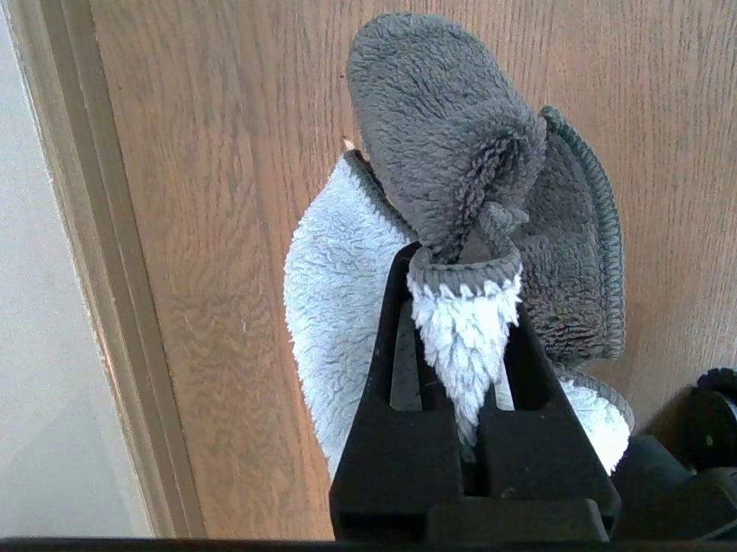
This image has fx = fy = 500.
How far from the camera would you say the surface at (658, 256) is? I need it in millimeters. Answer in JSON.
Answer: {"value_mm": 468}
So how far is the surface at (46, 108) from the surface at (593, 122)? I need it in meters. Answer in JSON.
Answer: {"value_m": 0.430}
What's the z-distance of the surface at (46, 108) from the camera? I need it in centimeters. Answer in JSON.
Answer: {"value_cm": 37.9}
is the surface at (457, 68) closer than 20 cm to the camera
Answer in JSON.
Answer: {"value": true}
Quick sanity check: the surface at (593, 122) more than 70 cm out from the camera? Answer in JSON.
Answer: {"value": false}
